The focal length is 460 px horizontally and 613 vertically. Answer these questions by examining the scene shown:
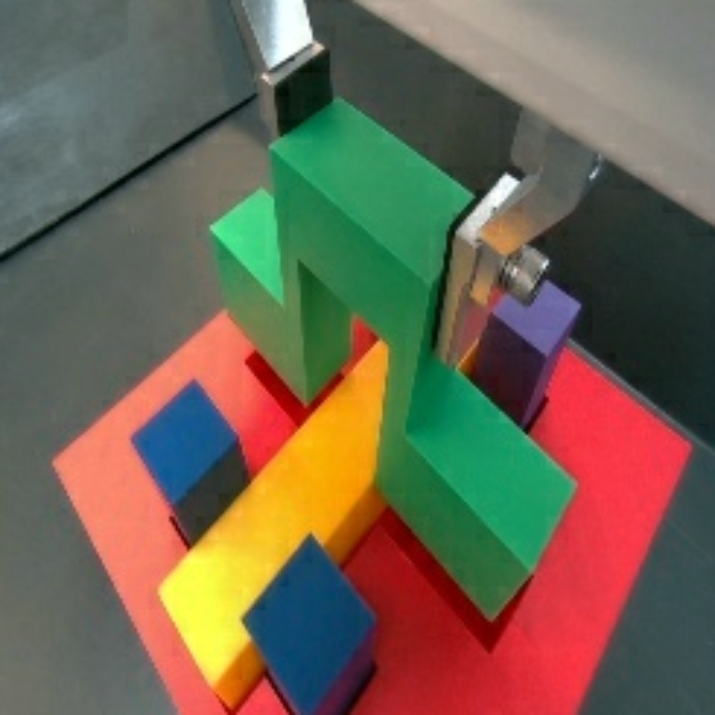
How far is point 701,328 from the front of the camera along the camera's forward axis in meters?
0.270

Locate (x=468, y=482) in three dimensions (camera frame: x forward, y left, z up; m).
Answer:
(0.151, -0.037, -0.031)

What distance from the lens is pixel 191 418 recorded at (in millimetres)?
173

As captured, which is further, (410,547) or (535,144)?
(410,547)

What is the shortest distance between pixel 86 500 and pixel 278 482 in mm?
103

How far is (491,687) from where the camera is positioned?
18.0 centimetres

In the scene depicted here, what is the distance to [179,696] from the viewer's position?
0.586ft

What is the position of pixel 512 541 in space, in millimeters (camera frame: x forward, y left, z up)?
(142, -48, -43)

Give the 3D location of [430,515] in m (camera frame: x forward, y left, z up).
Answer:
(0.170, -0.027, -0.044)

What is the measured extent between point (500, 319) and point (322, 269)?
3.45 inches

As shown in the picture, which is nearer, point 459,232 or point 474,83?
point 459,232

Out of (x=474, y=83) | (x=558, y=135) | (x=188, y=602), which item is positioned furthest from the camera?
(x=474, y=83)

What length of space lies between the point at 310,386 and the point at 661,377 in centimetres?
23.7

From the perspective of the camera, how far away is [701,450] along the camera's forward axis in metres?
0.289

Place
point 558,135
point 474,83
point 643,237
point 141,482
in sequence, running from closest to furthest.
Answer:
point 558,135
point 141,482
point 643,237
point 474,83

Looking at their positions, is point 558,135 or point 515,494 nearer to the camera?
point 558,135

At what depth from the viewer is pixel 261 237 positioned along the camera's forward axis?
202mm

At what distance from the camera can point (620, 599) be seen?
19.6cm

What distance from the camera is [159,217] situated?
395 mm

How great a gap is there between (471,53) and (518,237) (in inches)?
1.47

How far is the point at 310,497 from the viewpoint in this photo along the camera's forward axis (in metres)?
0.187

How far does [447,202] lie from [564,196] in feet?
0.132

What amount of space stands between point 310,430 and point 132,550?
3.64 inches
